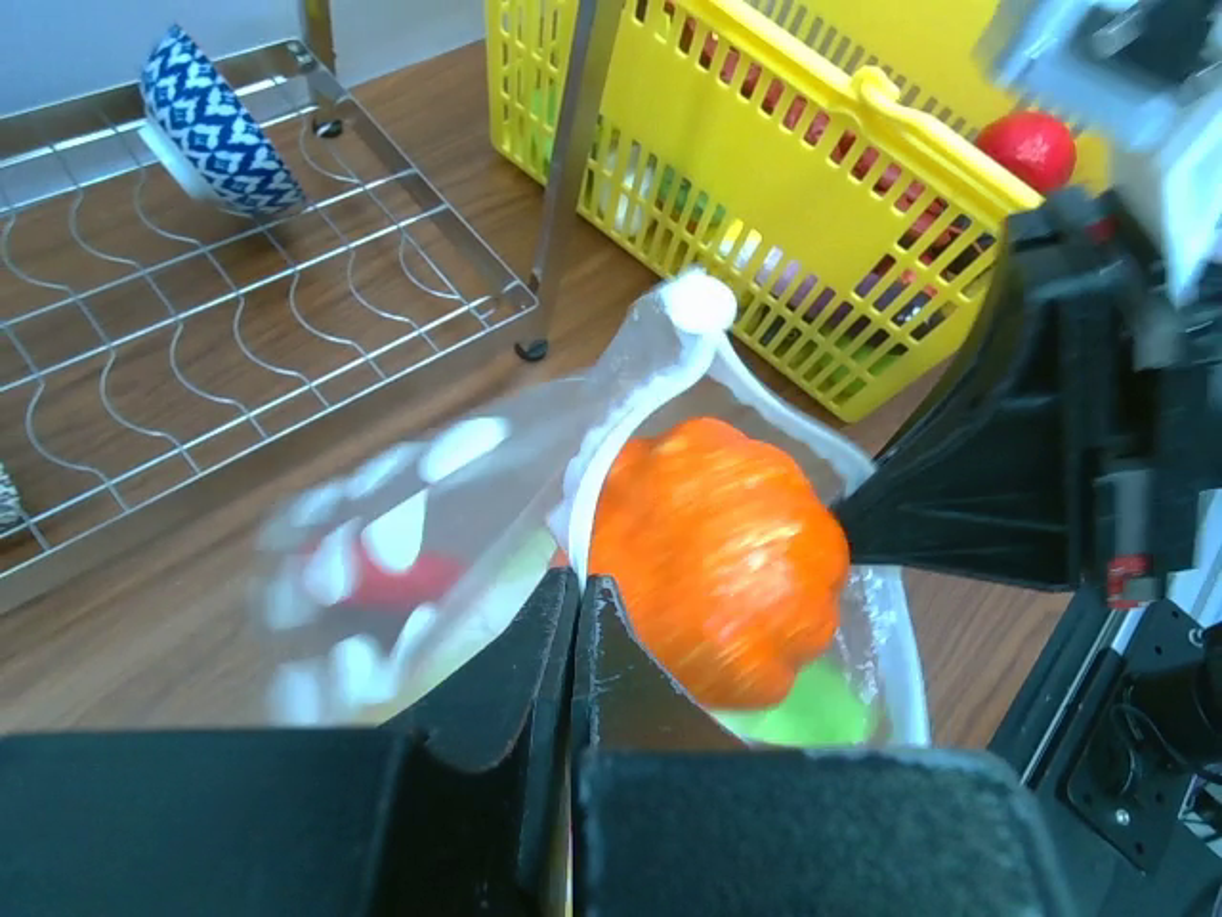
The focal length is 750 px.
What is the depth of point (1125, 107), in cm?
15.1
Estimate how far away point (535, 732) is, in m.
0.076
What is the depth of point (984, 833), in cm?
3.3
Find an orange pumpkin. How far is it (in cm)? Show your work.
Location: (718, 543)
Edges: (642, 440), (798, 669)
Apparent span = √((798 − 642)² + (669 − 440)²) = 277 px
Real span ≈ 6.8 cm
Depth = focal length × real span ÷ apparent span = 750 × 6.8 ÷ 277 = 18.4 cm
